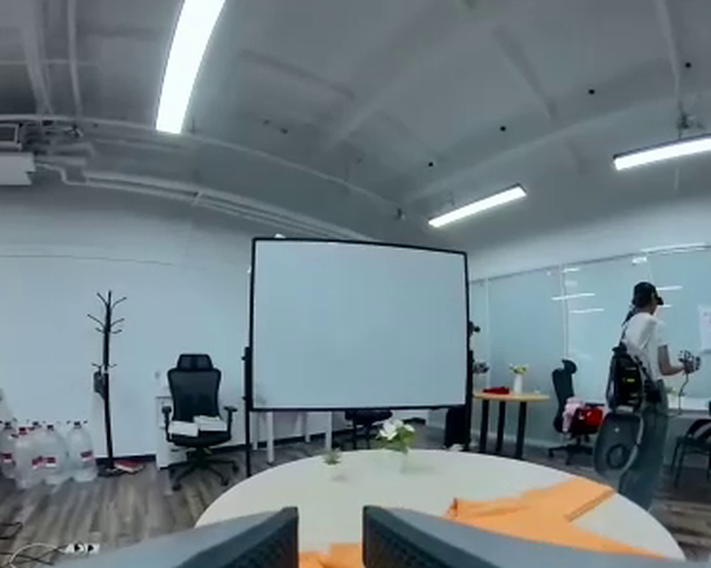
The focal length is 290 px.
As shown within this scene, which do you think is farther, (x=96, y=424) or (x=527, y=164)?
(x=527, y=164)

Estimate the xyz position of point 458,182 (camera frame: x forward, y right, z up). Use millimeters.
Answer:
(4057, 1428, 1464)

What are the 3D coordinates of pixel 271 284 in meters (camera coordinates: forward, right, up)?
(1.422, -0.419, 0.005)

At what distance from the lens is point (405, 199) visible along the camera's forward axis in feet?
14.363

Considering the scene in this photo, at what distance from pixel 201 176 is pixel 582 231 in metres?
4.631

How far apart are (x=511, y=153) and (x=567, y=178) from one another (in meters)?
1.091

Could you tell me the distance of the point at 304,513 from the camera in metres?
0.462

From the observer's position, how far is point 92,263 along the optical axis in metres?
2.314

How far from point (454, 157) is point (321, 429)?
397.5cm

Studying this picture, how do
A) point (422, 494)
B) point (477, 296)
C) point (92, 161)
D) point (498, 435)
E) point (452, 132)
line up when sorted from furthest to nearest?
point (477, 296), point (452, 132), point (498, 435), point (92, 161), point (422, 494)

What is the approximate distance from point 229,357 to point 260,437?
1004 mm

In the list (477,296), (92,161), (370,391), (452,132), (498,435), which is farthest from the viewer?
(477,296)

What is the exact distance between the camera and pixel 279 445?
118.56 inches

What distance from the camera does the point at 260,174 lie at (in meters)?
3.606

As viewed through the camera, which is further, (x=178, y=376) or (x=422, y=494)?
(x=178, y=376)

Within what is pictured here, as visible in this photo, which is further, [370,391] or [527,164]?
[527,164]

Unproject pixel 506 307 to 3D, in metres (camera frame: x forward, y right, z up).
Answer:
(3.920, 2.144, -0.258)

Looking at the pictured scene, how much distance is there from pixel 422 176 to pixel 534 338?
8.795 feet

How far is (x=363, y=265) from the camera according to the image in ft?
5.062

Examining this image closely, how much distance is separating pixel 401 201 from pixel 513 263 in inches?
72.86

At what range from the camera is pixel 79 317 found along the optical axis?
6.849ft

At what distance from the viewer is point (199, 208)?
3217 mm

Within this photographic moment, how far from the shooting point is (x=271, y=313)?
1.386 meters
